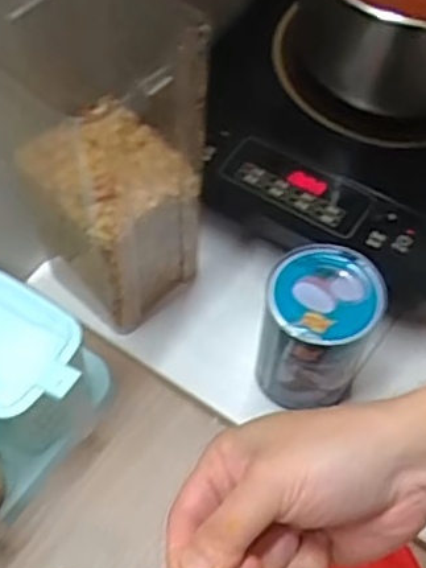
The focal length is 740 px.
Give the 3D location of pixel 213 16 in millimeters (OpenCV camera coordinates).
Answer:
(-1, -280, 808)

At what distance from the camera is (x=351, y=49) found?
58.6 centimetres

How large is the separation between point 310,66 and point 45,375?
34.5 centimetres

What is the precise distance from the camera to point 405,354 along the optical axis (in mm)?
560

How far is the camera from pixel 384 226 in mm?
575

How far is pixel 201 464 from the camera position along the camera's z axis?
0.34m

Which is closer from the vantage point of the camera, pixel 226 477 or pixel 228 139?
pixel 226 477

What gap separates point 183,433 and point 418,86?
12.51 inches

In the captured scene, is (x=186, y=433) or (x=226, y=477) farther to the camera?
(x=186, y=433)

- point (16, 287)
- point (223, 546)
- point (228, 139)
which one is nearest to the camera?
point (223, 546)

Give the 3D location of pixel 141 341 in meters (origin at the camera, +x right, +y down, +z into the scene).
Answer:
(-0.057, 0.046, 0.584)

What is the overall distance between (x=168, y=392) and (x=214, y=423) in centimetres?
4.4

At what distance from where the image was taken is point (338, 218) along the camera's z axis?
57.8cm

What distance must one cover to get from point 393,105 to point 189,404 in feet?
0.94

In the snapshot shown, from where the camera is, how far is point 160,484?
0.55m

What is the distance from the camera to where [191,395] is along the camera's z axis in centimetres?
56.6

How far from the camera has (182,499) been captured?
32.9 centimetres

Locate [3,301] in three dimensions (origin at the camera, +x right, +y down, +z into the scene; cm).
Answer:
(-14.3, 1.2, 49.5)

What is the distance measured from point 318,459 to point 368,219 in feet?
1.00

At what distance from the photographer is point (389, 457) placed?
0.31 meters

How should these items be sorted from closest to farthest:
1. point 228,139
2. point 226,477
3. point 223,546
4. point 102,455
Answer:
point 223,546 < point 226,477 < point 102,455 < point 228,139

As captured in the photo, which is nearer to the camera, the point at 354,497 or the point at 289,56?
the point at 354,497

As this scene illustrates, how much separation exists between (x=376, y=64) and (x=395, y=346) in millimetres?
212
